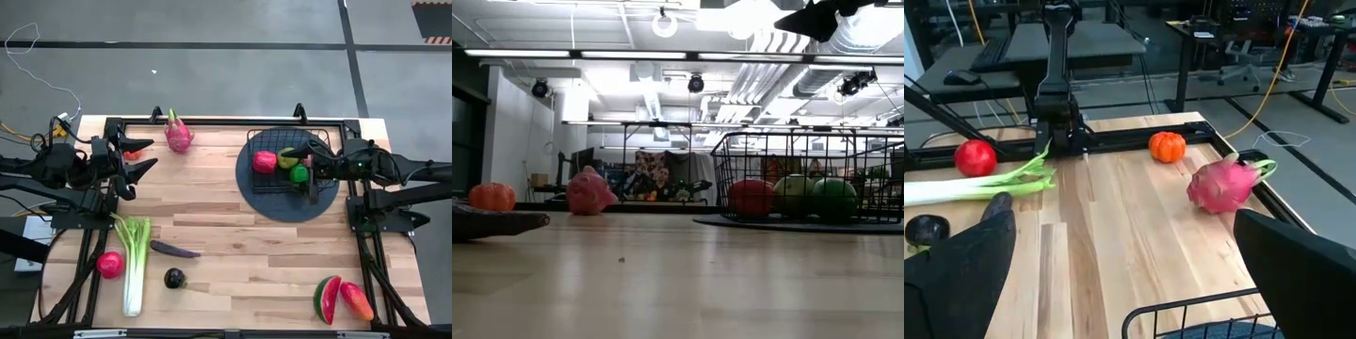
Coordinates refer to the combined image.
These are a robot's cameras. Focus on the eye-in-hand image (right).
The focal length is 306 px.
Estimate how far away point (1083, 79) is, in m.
3.54
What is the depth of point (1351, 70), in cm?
372.9
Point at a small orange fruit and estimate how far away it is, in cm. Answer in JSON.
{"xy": [1168, 145], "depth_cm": 65.8}
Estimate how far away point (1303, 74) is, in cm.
368.4
